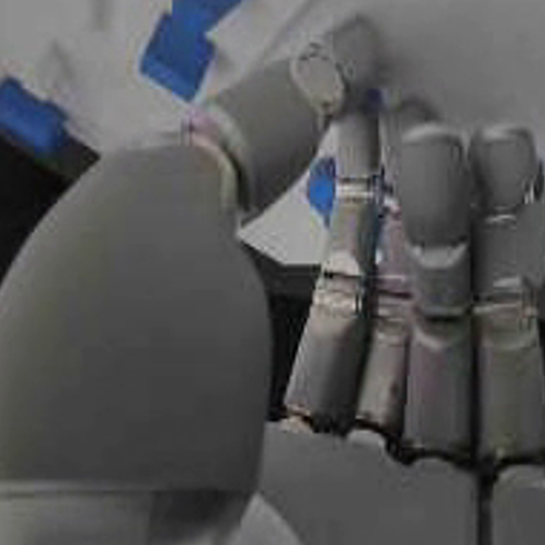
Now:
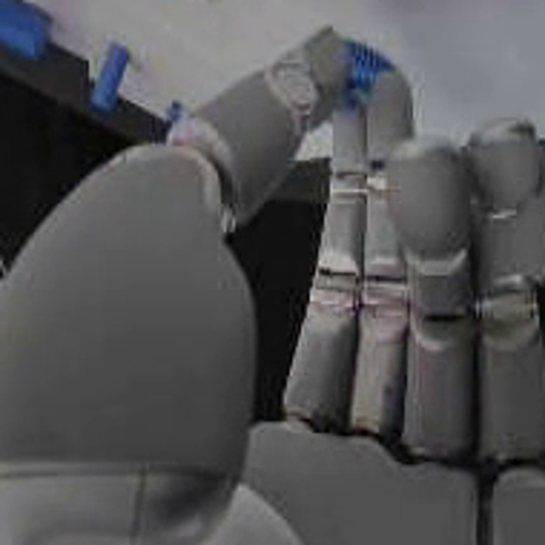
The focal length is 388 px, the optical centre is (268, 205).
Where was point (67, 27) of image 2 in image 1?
[81, 124]
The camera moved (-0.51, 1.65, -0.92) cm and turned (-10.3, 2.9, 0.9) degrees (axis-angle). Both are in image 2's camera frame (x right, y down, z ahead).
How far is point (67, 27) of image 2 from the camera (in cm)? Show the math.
In image 1: (81, 124)
Lens distortion: too large to triangulate
Estimated depth: about 29.4 cm
